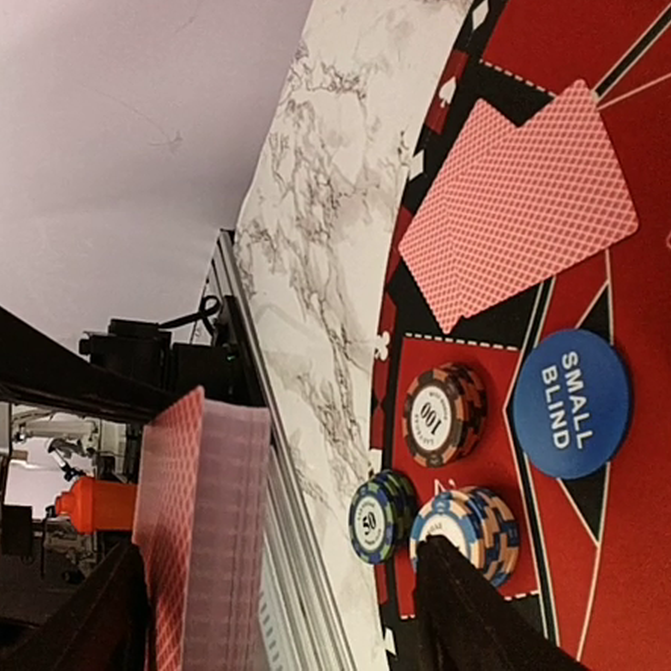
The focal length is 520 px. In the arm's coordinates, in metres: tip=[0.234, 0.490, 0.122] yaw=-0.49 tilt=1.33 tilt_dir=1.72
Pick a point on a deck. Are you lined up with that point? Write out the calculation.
Deck: pixel (206, 535)
Going straight down, the gripper lands at: (282, 568)
Gap right in the image ≈ 0.014 m (measured in the arm's xy plane; from this camera angle, the point appears left of the landing spot)
Gap up in the image ≈ 0.006 m
Image right, in the arm's axes = (cos(yaw), sin(yaw)) = (cos(-0.49), sin(-0.49)) = (0.882, -0.471)
Image up, in the arm's axes = (-sin(yaw), cos(yaw)) = (0.471, 0.882)
Move = gap right × image right + gap up × image up = 0.014 × (0.882, -0.471) + 0.006 × (0.471, 0.882) = (0.015, -0.001) m
Target = tip + move = (0.234, 0.490) + (0.015, -0.001) = (0.249, 0.489) m
Length of the move = √(0.015² + (-0.001)²) = 0.015 m
Lined up (within 0.02 m)? 0.015 < 0.02, so yes
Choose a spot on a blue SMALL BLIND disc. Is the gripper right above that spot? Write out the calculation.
Blue SMALL BLIND disc: pixel (574, 403)
Going straight down, the gripper lands at: (282, 568)
Gap right in the image ≈ -0.001 m
Gap up in the image ≈ 0.038 m
Image right, in the arm's axes = (cos(yaw), sin(yaw)) = (cos(-0.49), sin(-0.49)) = (0.882, -0.471)
Image up, in the arm's axes = (-sin(yaw), cos(yaw)) = (0.471, 0.882)
Move = gap right × image right + gap up × image up = -0.001 × (0.882, -0.471) + 0.038 × (0.471, 0.882) = (0.017, 0.034) m
Target = tip + move = (0.234, 0.490) + (0.017, 0.034) = (0.251, 0.524) m
Length of the move = √(0.017² + 0.034²) = 0.038 m
Lined up (within 0.02 m)? 0.038 ≥ 0.02, so no
